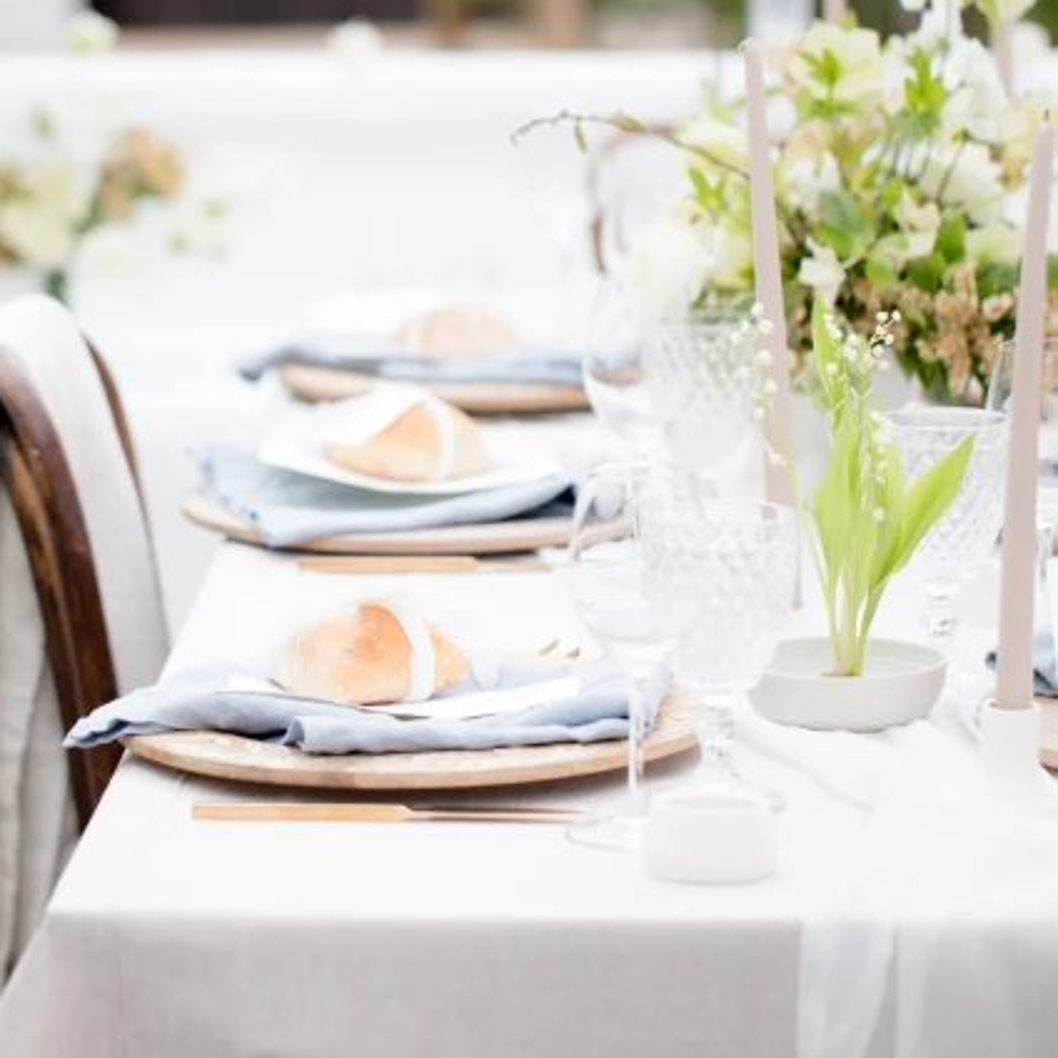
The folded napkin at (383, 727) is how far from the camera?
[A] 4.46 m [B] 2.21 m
[B] 2.21 m
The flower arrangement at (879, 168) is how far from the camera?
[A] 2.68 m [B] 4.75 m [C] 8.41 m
[A] 2.68 m
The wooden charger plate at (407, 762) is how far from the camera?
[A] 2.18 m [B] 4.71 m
[A] 2.18 m
